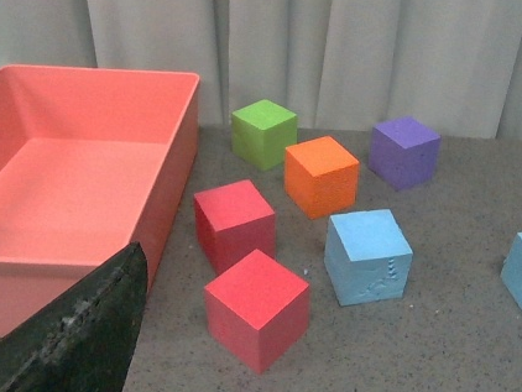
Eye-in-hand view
### Trimming the image from the top edge downward, which of the purple cube at (405,146) or the red cube at (259,301) stays visible longer? Answer in JSON.
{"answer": "the red cube"}

### From which side should air be blown at the purple cube at (405,146) to move it away from the photo's middle, left or right? Answer in JSON.
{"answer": "left"}

### If something is placed just right of the red cube at (259,301) in the picture, is it on the side of the red cube at (259,301) that faces the marked blue block at (369,254)? Answer in JSON.
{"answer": "yes"}

### Which direction should the purple cube at (405,146) be pushed, away from the camera or toward the camera, so it ends up the same distance from the lens as the red cube at (259,301)? Answer in JSON.
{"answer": "toward the camera"}

### Suppose the purple cube at (405,146) and the red cube at (259,301) were aligned directly in front of the lens, one behind the other. Which would hide the other, the red cube at (259,301) or the purple cube at (405,146)? Answer in JSON.
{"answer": "the red cube"}

### If the image centre were the origin and the x-axis pointed left, would the purple cube at (405,146)'s x value be negative or positive? Answer in JSON.
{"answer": "negative"}

